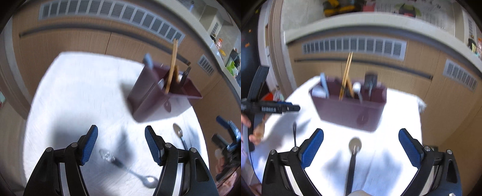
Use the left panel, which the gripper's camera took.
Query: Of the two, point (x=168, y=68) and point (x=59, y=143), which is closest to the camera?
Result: Pretty sure it's point (x=59, y=143).
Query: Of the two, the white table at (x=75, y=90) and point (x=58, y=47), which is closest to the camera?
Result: Pretty sure it's the white table at (x=75, y=90).
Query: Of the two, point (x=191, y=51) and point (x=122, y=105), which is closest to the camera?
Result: Pretty sure it's point (x=122, y=105).
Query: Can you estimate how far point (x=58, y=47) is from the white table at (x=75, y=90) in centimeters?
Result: Around 24.9cm.
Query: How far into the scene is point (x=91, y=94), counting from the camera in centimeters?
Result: That's 19.0cm.
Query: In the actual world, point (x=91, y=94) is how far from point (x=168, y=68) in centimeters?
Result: About 17.8cm apart.
